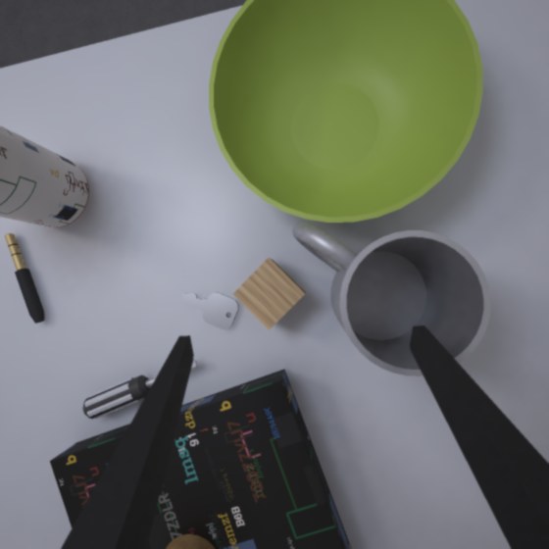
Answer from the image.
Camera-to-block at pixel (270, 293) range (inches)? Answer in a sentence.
The estimated depth of the block at pixel (270, 293) from the camera is 8.6 inches.
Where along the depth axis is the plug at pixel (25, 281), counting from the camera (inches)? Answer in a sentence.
The estimated depth of the plug at pixel (25, 281) from the camera is 10.3 inches.
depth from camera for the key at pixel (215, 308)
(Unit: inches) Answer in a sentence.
In camera coordinates, the key at pixel (215, 308) has a depth of 9.9 inches.
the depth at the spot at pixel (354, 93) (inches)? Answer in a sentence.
From the lens, the spot at pixel (354, 93) is about 9.6 inches away.
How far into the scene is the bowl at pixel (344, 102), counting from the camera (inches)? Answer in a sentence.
From the lens, the bowl at pixel (344, 102) is about 9.6 inches away.
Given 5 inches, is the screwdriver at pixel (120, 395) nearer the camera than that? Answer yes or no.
No
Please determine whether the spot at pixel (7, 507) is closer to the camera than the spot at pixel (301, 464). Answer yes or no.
No
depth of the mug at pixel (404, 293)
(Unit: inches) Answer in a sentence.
Seen from the camera, the mug at pixel (404, 293) lies at a depth of 9.3 inches.
